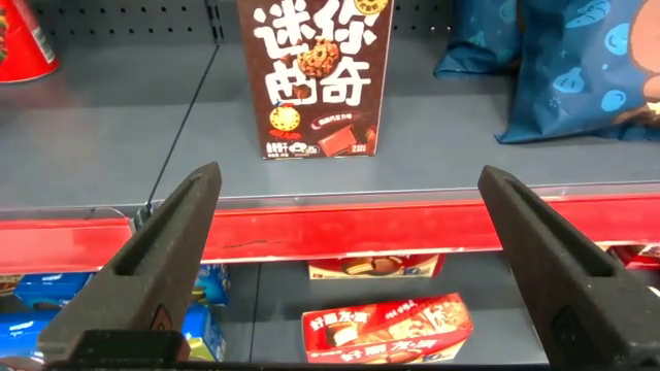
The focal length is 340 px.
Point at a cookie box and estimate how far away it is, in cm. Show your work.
Position in the image: (416, 330)
Endpoints: (304, 345), (471, 324)
Size in the image = √((471 − 304)² + (345 − 324)²) = 168 px
Physical size ≈ 24.8 cm
Distance = focal length × physical size ÷ size in the image = 340 × 24.8 ÷ 168 = 50.2 cm
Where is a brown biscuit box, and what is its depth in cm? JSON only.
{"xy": [315, 40], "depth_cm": 22.0}
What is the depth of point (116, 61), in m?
0.408
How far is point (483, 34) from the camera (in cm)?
34.6
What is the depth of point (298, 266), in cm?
65.8
